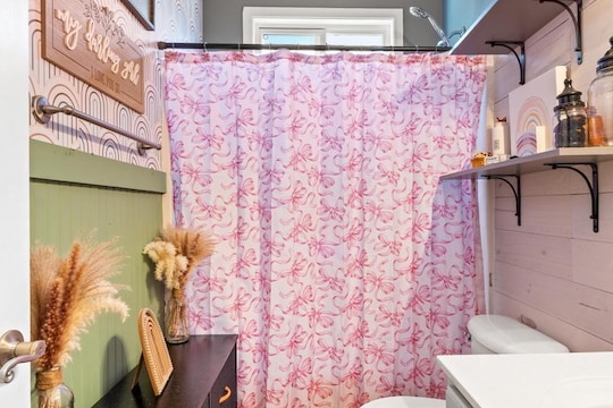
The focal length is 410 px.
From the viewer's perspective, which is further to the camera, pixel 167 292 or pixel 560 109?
pixel 167 292

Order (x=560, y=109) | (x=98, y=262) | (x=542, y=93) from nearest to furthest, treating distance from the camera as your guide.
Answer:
(x=98, y=262)
(x=560, y=109)
(x=542, y=93)

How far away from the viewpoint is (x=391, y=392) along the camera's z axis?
1.76 m

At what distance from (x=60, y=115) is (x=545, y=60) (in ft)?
4.93

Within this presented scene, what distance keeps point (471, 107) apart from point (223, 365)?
4.78ft

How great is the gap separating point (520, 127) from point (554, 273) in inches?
20.4

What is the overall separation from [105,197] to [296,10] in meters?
1.86

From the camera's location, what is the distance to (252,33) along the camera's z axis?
2576mm

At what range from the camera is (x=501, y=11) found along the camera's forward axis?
128 cm

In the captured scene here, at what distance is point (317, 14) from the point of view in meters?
2.56

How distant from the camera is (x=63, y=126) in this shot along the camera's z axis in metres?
1.04

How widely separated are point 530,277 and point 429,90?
87 cm

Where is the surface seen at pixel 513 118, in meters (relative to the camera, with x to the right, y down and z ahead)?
(0.76, -0.31, 1.45)

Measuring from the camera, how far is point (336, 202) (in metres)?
1.75

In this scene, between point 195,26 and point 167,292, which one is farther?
point 195,26

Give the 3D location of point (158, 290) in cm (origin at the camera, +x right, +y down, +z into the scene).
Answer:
(-60, 35, 169)

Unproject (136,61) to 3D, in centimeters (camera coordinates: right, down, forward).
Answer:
(-60, -51, 147)

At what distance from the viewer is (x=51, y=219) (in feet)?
3.23

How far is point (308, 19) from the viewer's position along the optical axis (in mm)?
2583

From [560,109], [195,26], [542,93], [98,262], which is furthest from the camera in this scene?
[195,26]

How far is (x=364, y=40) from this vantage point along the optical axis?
2.64m

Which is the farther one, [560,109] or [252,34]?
[252,34]

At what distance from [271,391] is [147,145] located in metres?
1.12
